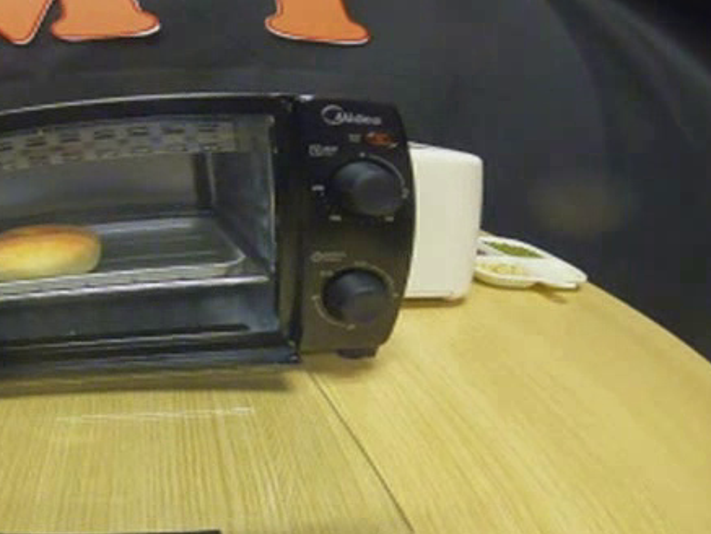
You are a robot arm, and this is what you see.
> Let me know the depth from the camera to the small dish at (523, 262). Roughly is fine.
60 centimeters
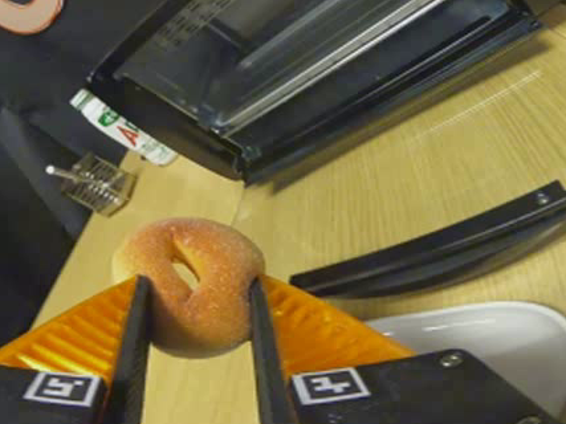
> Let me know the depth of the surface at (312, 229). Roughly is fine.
32 centimeters
